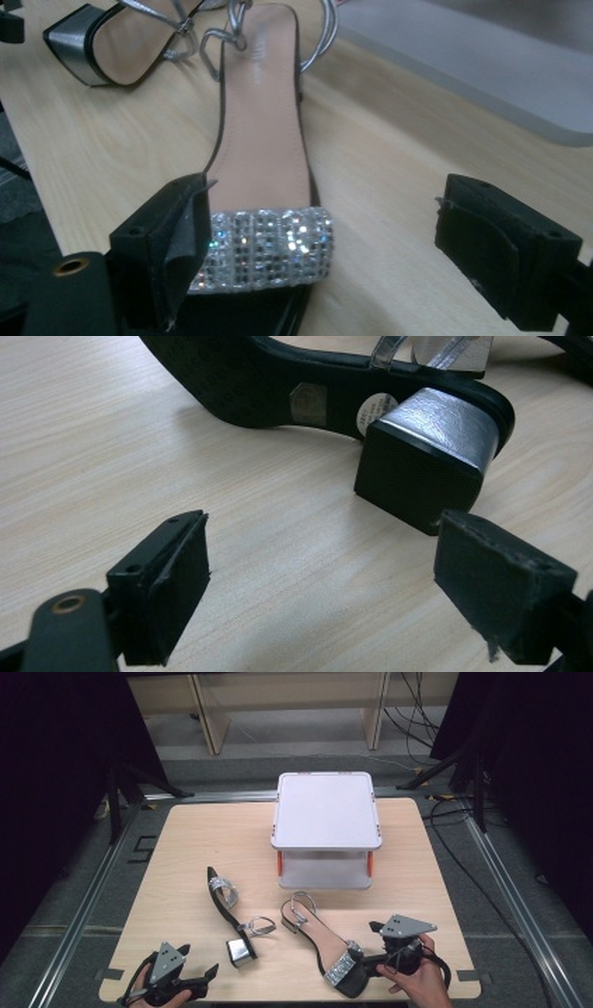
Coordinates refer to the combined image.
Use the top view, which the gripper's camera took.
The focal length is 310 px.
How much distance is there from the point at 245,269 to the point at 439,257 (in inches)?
3.85

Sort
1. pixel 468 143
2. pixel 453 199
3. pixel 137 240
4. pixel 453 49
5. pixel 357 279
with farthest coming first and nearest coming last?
1. pixel 453 49
2. pixel 468 143
3. pixel 357 279
4. pixel 453 199
5. pixel 137 240

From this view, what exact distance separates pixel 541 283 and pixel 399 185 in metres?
0.117

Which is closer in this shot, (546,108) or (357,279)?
(357,279)

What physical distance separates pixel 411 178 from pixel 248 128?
11.1 cm

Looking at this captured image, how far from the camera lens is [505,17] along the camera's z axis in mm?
262

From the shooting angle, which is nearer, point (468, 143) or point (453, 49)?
point (468, 143)

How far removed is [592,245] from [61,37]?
1.187 ft

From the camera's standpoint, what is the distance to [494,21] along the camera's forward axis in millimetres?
260

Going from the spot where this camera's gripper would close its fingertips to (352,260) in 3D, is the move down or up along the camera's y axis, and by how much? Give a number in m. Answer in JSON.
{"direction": "down", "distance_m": 0.042}

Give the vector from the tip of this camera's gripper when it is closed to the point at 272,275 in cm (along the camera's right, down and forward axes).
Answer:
(-1.9, 3.9, 1.8)

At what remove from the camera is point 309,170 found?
0.600ft

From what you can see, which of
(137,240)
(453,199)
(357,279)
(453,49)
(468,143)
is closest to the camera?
(137,240)

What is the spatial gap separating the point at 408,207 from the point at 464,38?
0.557 feet

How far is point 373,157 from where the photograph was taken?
0.194m

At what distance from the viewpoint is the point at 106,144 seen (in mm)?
222

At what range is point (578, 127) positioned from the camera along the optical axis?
187 mm

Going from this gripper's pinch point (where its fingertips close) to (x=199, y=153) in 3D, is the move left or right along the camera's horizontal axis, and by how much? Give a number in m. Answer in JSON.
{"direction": "left", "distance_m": 0.075}

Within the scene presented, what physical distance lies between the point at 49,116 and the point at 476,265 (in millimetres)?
309

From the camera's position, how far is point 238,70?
0.237 metres

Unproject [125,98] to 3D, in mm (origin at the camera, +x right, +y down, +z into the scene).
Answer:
(-142, -57, 252)

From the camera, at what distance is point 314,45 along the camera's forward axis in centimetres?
26.3

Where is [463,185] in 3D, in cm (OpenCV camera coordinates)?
(4.7, 0.5, 8.5)

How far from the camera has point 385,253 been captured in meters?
0.157

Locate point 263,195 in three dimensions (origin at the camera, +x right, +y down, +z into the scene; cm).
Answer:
(-1.9, 1.6, 18.0)

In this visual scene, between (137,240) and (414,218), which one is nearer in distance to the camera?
(137,240)

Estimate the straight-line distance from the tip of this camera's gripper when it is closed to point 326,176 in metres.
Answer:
0.077
